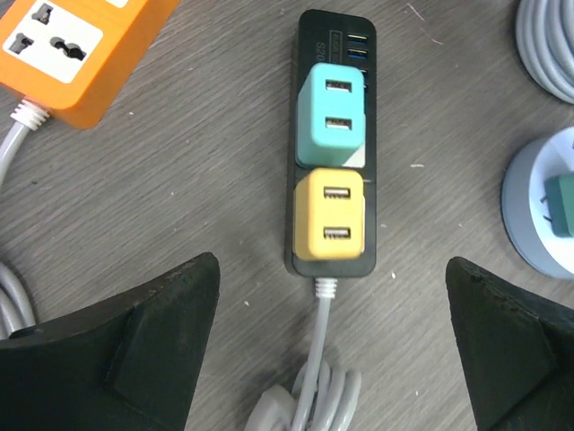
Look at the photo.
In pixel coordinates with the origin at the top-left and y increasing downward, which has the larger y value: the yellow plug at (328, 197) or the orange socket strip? The yellow plug
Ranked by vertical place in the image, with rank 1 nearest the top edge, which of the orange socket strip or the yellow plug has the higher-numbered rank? The yellow plug
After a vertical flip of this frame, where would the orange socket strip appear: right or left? Left
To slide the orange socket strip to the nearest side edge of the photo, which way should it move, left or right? Left
